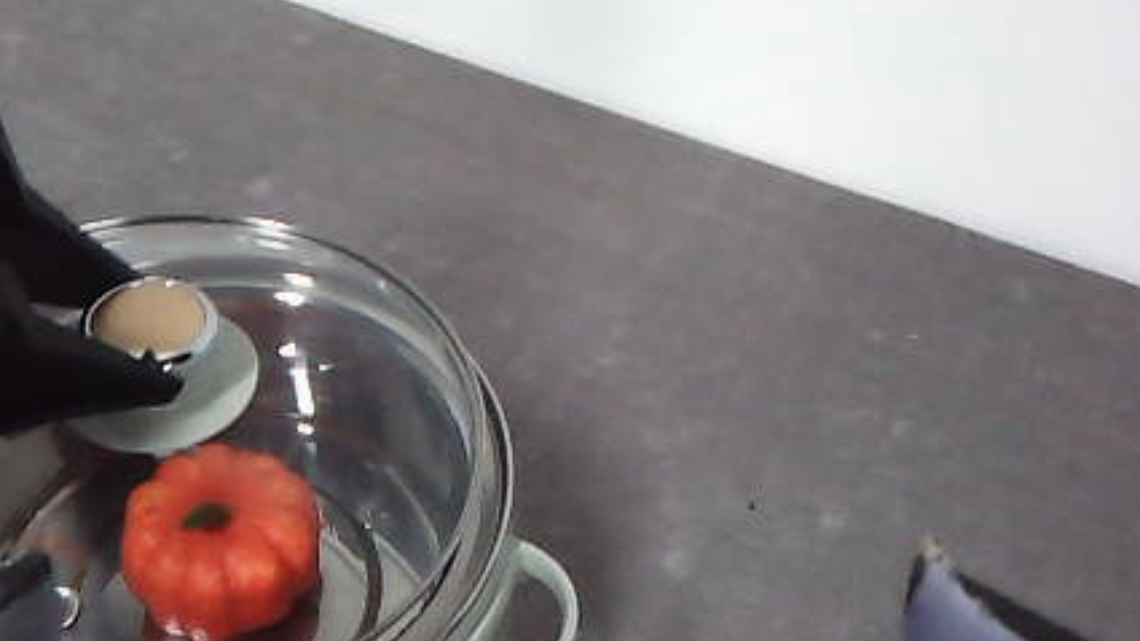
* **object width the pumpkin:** 7.8 cm
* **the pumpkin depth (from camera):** 47.1 cm
